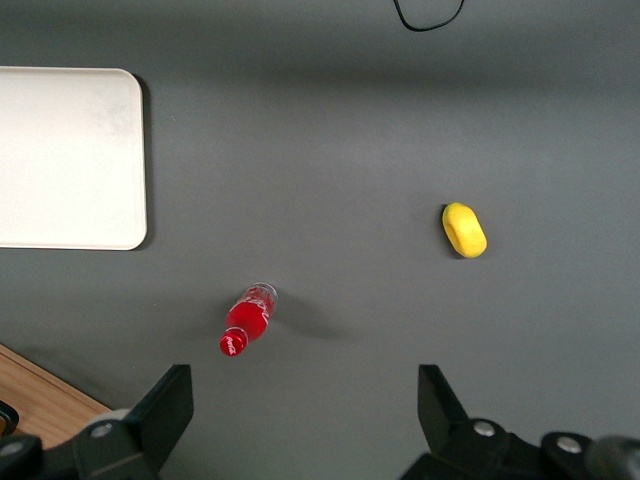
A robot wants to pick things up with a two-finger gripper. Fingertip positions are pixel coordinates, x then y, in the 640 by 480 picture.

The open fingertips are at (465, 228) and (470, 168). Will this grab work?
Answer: No

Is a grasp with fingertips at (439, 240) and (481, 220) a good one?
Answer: Yes

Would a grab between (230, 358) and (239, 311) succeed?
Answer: Yes

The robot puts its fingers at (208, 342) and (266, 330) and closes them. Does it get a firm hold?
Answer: Yes

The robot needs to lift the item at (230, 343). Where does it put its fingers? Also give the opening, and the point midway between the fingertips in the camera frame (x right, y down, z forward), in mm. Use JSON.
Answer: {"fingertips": [[219, 325], [255, 345]], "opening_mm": 49, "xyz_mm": [-103, 113, 456]}

